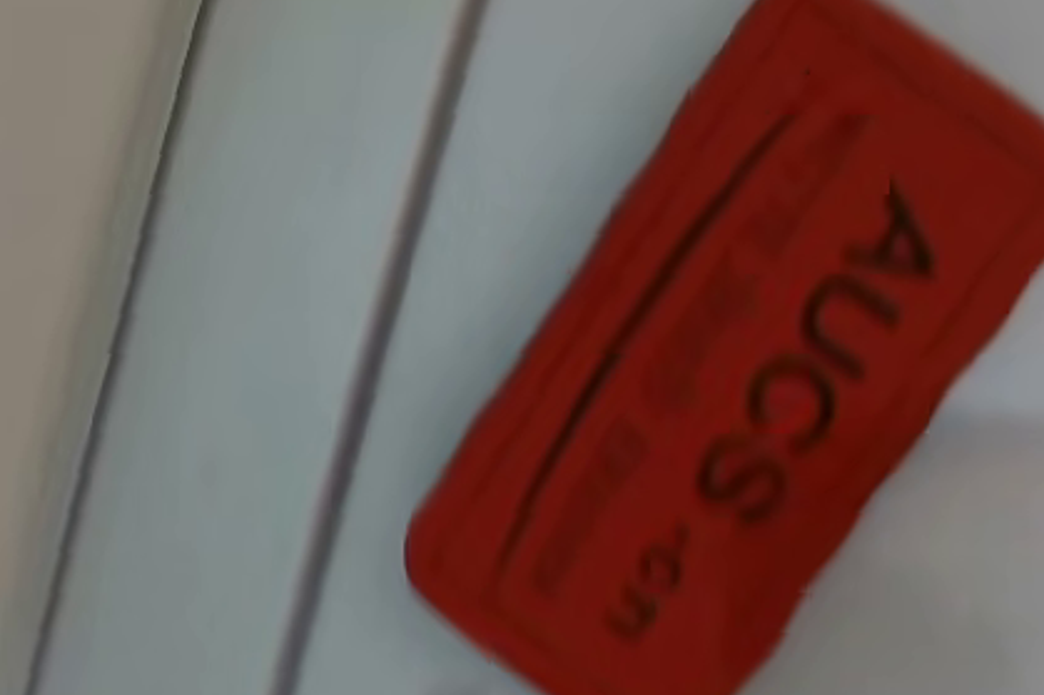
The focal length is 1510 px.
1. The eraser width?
About 5.3 centimetres.
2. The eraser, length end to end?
About 10.6 centimetres.
